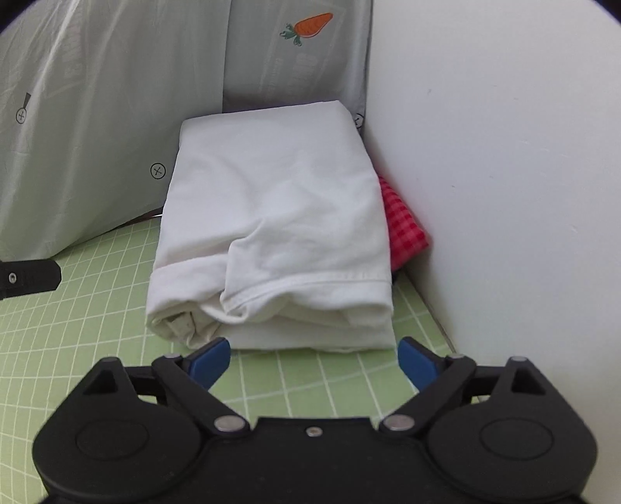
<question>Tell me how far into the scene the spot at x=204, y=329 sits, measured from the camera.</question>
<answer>approximately 250 mm</answer>
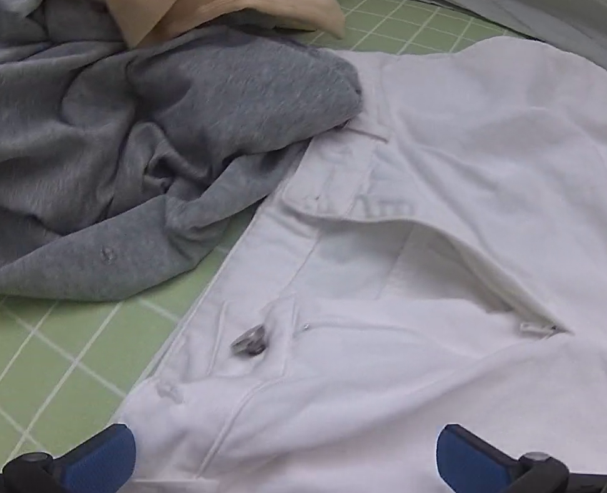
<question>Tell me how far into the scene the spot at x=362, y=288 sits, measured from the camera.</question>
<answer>approximately 227 mm</answer>
